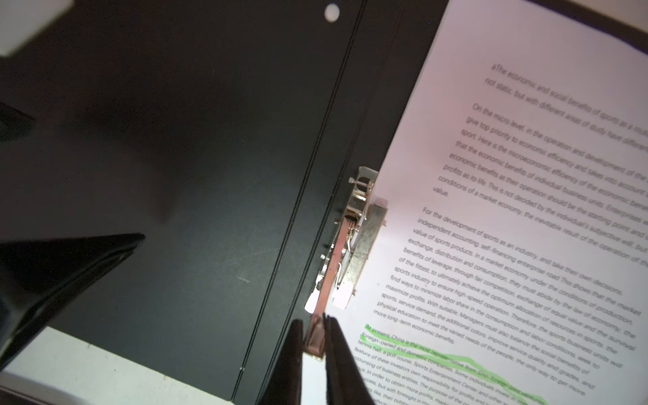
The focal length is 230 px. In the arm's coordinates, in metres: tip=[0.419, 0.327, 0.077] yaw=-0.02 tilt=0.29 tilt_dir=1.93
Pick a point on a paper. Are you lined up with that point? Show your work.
Paper: pixel (496, 309)
Going straight down, the gripper lands at: (318, 264)
Offset right in the image ≈ 0.118 m
Offset up in the image ≈ -0.028 m
Image right, in the arm's axes = (cos(yaw), sin(yaw)) = (cos(-0.02), sin(-0.02)) = (1.000, -0.020)
Image up, in the arm's axes = (-sin(yaw), cos(yaw)) = (0.020, 1.000)
Move = offset right × image right + offset up × image up = 0.118 × (1.000, -0.020) + (-0.028) × (0.020, 1.000) = (0.117, -0.030) m
Goal = tip + move = (0.419, 0.327) + (0.117, -0.030) = (0.536, 0.297) m
Length of the move = √(0.117² + (-0.030)²) = 0.121 m
Lined up (within 0.02 m)? 0.121 ≥ 0.02, so no
